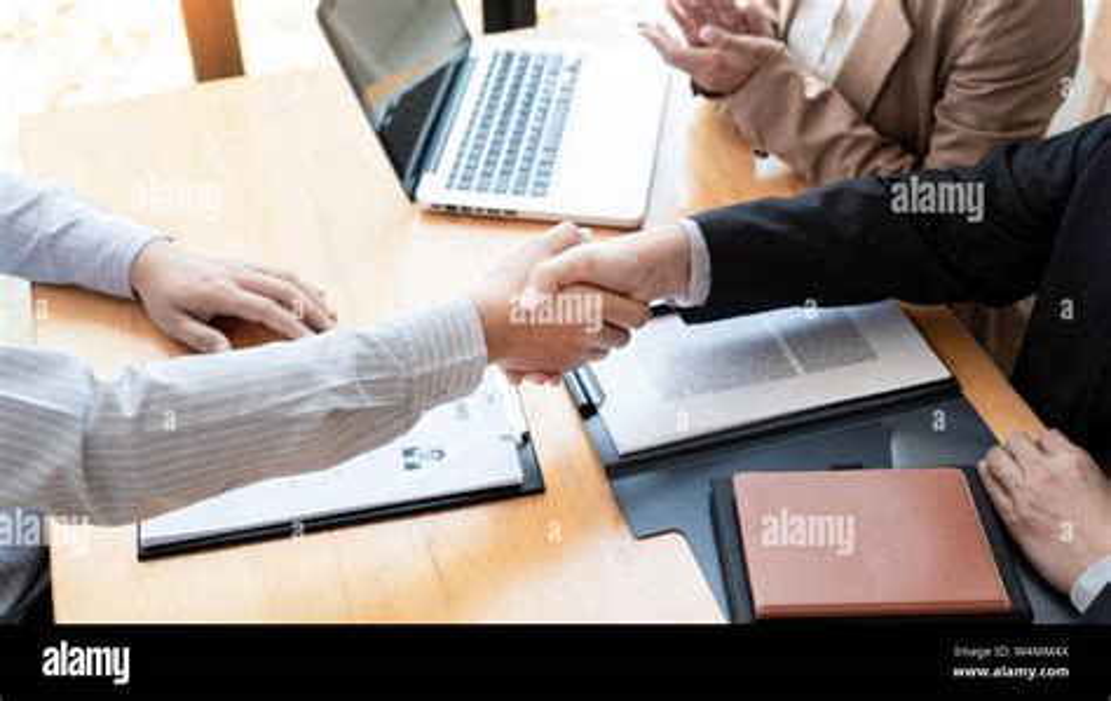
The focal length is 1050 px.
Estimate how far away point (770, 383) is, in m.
1.054
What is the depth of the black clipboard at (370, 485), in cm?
92.7
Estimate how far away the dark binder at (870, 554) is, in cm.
88.1
